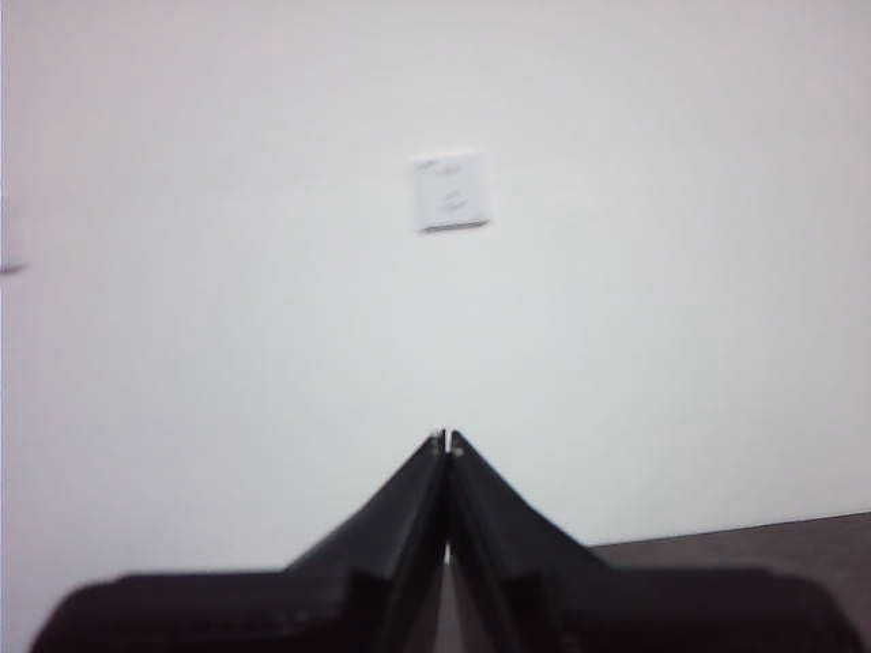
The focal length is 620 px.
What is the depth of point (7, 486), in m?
0.819
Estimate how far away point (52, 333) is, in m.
0.822
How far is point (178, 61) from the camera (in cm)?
82.5
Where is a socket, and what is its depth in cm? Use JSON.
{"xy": [452, 189], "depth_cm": 84.3}
